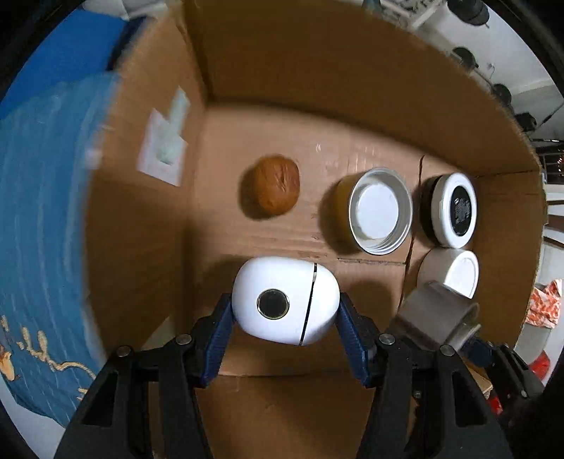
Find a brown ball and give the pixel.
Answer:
x=277, y=190
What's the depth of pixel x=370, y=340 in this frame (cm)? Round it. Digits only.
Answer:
7
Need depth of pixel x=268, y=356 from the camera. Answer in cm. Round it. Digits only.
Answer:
17
